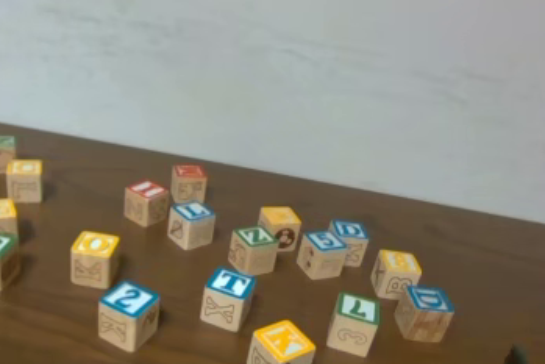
Operator: Jaw opening for the cube located at <227, 300>? A rough figure will do. Reply in plain English.
Robot: To grasp the cube located at <227, 300>, the gripper must open about 3cm.
